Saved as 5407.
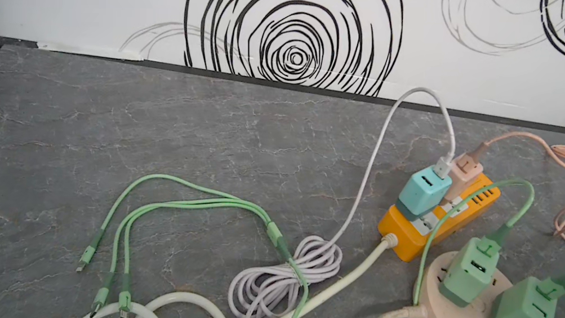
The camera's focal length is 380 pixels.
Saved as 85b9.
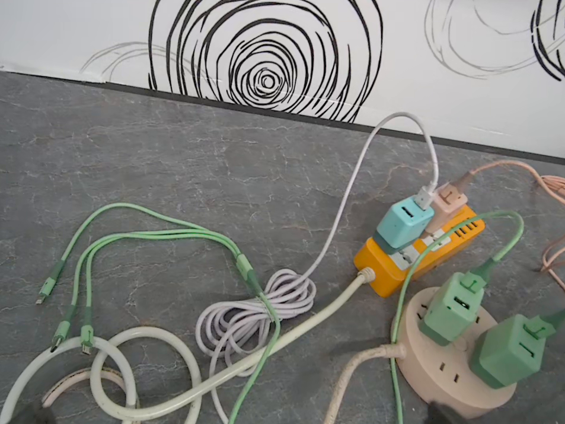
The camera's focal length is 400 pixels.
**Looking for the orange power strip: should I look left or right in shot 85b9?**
right

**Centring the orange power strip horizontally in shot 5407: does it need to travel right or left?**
left

